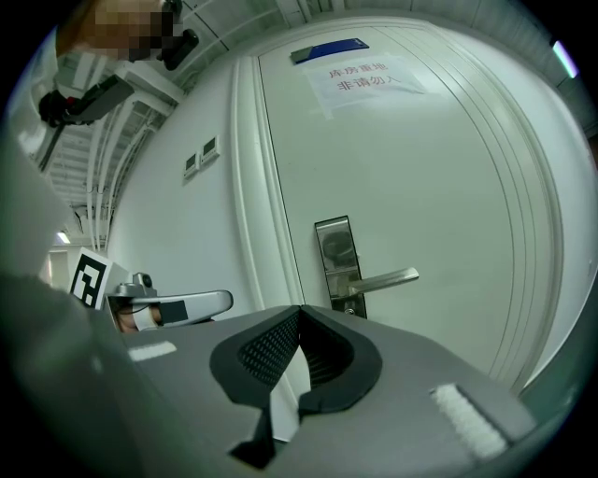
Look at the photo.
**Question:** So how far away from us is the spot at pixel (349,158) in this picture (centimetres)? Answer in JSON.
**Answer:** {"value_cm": 26.6}

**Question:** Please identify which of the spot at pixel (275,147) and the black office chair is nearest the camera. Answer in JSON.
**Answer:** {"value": null}

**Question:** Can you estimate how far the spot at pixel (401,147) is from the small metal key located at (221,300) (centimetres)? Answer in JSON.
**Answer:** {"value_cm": null}

